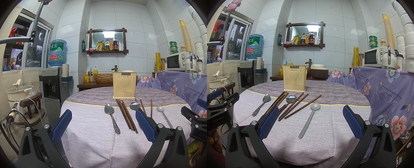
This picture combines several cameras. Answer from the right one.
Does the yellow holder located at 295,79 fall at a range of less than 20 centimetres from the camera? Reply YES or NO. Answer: NO.
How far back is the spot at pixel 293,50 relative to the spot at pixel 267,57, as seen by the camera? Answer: Around 34.4 centimetres.
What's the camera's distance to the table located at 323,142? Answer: Around 12.9 centimetres.
